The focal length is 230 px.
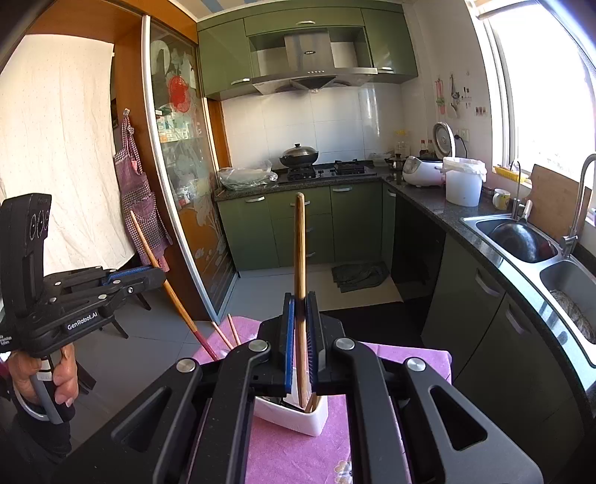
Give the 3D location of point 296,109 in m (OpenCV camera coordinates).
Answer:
(0.002, -1.235, 1.823)

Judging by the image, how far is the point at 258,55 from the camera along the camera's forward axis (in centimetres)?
154.1

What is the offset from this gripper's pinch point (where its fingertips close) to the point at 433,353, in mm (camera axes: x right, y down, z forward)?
(304, 204, 271)

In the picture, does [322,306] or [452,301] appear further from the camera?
[322,306]

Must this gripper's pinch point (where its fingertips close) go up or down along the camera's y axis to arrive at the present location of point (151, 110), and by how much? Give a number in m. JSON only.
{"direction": "up", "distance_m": 0.731}

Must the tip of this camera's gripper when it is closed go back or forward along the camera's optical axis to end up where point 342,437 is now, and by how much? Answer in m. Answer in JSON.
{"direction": "forward", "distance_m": 0.160}

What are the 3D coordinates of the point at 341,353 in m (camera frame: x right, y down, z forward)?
(0.016, 0.039, 0.076)

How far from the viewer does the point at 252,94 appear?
175.6 centimetres

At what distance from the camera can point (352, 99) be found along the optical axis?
5.769 ft

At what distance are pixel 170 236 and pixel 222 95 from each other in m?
1.292

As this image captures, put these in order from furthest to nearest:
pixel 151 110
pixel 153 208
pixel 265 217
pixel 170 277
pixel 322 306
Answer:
pixel 265 217 > pixel 322 306 > pixel 170 277 > pixel 153 208 > pixel 151 110

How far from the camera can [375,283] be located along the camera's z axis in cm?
172.1

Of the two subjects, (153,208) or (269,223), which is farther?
(269,223)

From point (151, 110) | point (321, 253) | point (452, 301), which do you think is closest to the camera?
point (452, 301)

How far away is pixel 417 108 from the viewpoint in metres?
1.498

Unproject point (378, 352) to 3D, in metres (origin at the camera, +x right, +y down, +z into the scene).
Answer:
(0.182, 0.236, 0.443)

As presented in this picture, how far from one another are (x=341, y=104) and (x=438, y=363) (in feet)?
6.886

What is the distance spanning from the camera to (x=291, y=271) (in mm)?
2008

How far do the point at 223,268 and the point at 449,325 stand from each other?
5.265 ft

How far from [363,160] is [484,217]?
1438mm

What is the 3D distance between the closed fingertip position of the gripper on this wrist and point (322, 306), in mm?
1544

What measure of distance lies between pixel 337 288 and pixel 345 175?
0.868 meters

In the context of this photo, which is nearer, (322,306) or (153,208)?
(153,208)

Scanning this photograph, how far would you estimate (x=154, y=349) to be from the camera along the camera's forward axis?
1.332 metres

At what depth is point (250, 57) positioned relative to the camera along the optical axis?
1.298 meters

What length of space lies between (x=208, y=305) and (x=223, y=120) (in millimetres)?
1646

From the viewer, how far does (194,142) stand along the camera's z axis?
1.411 metres
